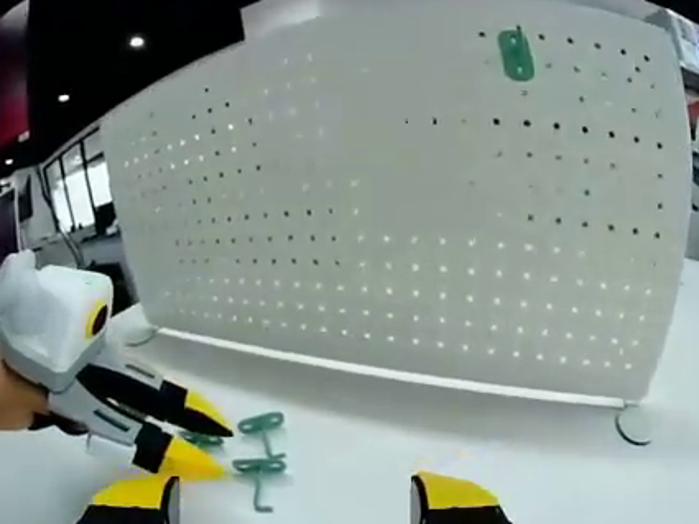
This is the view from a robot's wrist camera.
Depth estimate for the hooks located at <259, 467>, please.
Depth: 0.234 m.

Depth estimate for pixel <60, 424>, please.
Depth: 0.152 m.

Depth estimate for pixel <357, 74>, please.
Depth: 0.276 m.

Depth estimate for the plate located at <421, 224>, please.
Depth: 0.300 m.

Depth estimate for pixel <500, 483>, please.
Depth: 0.210 m.

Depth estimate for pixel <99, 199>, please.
Depth: 4.388 m.

